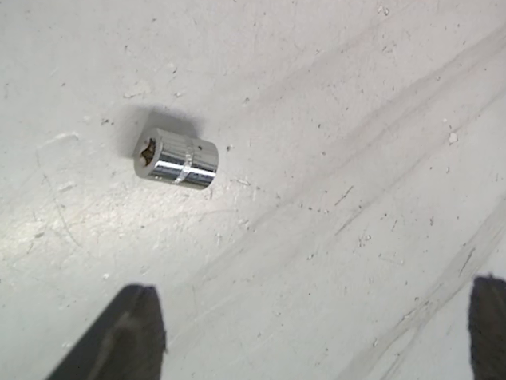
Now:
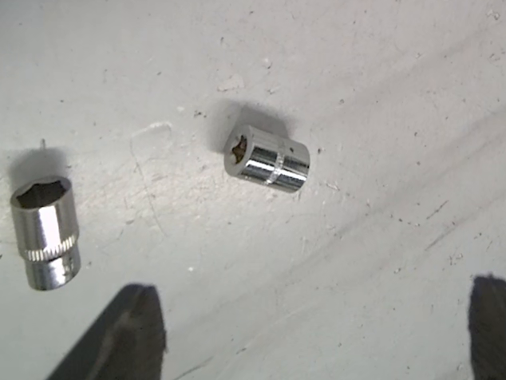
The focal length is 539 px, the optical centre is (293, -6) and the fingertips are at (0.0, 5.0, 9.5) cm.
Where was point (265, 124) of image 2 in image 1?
[173, 126]
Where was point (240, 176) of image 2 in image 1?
[150, 177]
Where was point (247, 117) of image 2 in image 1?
[155, 120]
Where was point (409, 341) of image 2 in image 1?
[326, 324]
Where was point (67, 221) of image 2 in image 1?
out of view
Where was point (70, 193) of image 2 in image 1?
out of view
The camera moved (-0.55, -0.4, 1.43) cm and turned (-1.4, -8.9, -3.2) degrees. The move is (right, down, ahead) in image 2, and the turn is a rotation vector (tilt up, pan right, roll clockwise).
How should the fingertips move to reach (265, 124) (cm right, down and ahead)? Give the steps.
Match in image 1: (173, 126)
Lens distortion: small
Without the rotation = (173, 126) rotated by (1.4, 8.9, 3.2) degrees = (252, 105)
Shift in y = 105 - 124 = -19 px
Pixels from centre = 105 - (-6) = 111 px
Depth = (focal length * move down - pixels from centre * move ahead) / shift = (539 * (-0.4) - 111 * 1.43) / (-19) = (-215.6 - 158.73) / (-19) = -374.33 / (-19) = 19.7 cm
Right of the camera ~ -1.0 cm
Down from the camera ~ 4.4 cm
From the fingertips = (right, down, depth) - fingertips = (-1.0, 4.4, 19.7) - (0.0, 5.0, 9.5) = (-1.0, -0.6, 10.2) cm
Would the fingertips close on that exact spot? no
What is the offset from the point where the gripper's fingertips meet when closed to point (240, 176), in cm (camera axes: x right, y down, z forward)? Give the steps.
Match in image 1: (150, 177)
Lens distortion: small
Without the rotation = (150, 177) rotated by (1.4, 8.9, 3.2) degrees = (228, 152)
Shift in y = 152 - 176 = -24 px
Pixels from centre = 152 - (-6) = 158 px
Depth = (focal length * move down - pixels from centre * move ahead) / shift = (539 * (-0.4) - 158 * 1.43) / (-24) = (-215.6 - 225.94) / (-24) = -441.54 / (-24) = 18.4 cm
Right of the camera ~ -1.8 cm
Down from the camera ~ 5.8 cm
From the fingertips = (right, down, depth) - fingertips = (-1.8, 5.8, 18.4) - (0.0, 5.0, 9.5) = (-1.8, 0.8, 8.9) cm
Would the fingertips close on that exact spot? no
